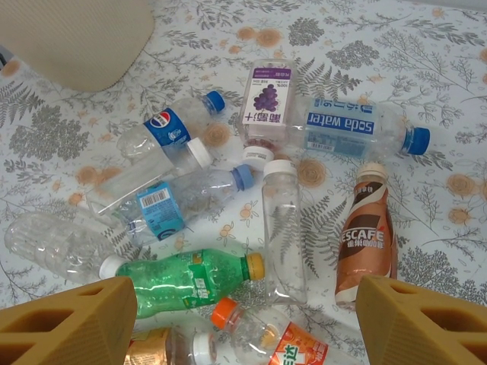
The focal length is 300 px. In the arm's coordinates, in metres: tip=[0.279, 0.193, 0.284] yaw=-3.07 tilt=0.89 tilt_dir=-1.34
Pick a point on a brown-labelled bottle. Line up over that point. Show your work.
Brown-labelled bottle: pixel (367, 243)
Going straight down, the gripper lands at: (287, 305)
Error right in the picture: about 0.081 m
Error up in the picture: about 0.056 m
Picture right, in the arm's axes = (cos(yaw), sin(yaw)) = (cos(-3.07), sin(-3.07)) = (-0.997, -0.072)
Picture up, in the arm's axes = (-sin(yaw), cos(yaw)) = (0.072, -0.997)
Move = error right * picture right + error up * picture up = 0.081 * (-0.997, -0.072) + 0.056 * (0.072, -0.997) = (-0.077, -0.062) m
Target = tip + move = (0.279, 0.193) + (-0.077, -0.062) = (0.202, 0.131) m
Distance to move = sqrt((-0.077)^2 + (-0.062)^2) = 0.099 m
Lined up already (within 0.02 m)? 0.099 >= 0.02, so no
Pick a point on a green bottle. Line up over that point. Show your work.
Green bottle: pixel (186, 281)
Going straight down, the gripper lands at: (287, 305)
Error right in the picture: about -0.103 m
Error up in the picture: about 0.024 m
Picture right, in the arm's axes = (cos(yaw), sin(yaw)) = (cos(-3.07), sin(-3.07)) = (-0.997, -0.072)
Picture up, in the arm's axes = (-sin(yaw), cos(yaw)) = (0.072, -0.997)
Move = error right * picture right + error up * picture up = -0.103 * (-0.997, -0.072) + 0.024 * (0.072, -0.997) = (0.104, -0.017) m
Target = tip + move = (0.279, 0.193) + (0.104, -0.017) = (0.383, 0.176) m
Distance to move = sqrt(0.104^2 + (-0.017)^2) = 0.105 m
Lined up already (within 0.02 m)? 0.105 >= 0.02, so no
